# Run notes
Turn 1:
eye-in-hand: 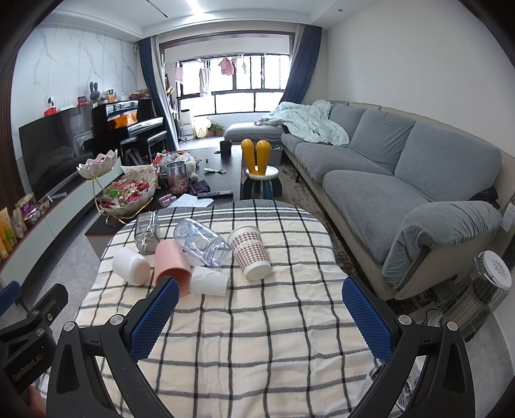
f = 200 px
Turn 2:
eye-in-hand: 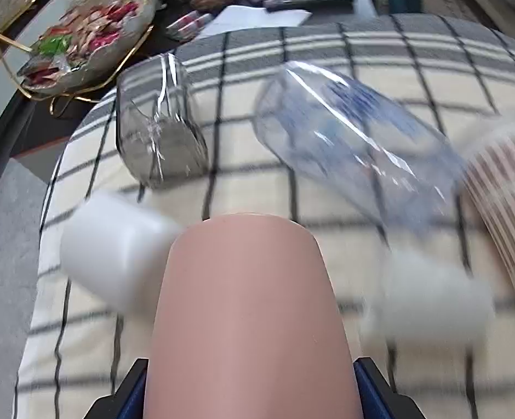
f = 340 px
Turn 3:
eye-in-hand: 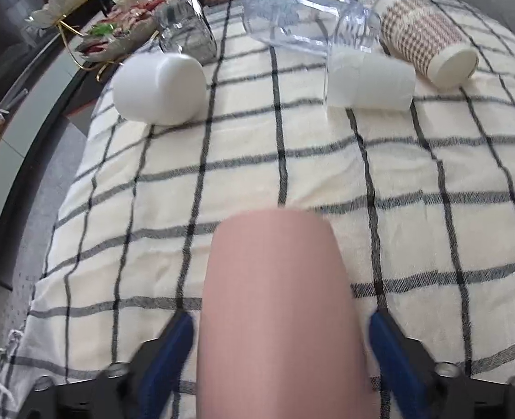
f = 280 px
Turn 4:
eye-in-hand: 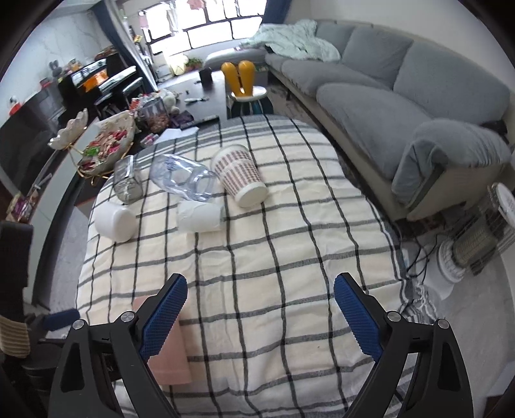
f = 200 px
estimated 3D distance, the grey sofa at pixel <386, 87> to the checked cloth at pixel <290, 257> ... 57.3 inches.
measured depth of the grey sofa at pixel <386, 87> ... 36.7 inches.
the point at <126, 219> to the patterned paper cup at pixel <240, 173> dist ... 8.4 inches.
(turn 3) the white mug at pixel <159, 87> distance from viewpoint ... 8.0 inches.
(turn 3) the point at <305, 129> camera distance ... 8.2 inches.
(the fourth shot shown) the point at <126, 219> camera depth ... 11.3 inches.
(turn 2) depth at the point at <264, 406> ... 2.9 inches.
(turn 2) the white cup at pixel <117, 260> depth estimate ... 6.7 inches.
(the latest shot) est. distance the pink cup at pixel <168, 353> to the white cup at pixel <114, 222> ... 8.9 inches.
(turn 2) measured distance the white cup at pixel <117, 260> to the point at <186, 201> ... 3.6 inches.
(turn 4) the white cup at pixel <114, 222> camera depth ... 10.6 inches.
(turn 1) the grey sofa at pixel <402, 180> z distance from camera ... 42.7 inches.
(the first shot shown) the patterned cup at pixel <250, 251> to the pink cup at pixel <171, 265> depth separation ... 2.2 inches.
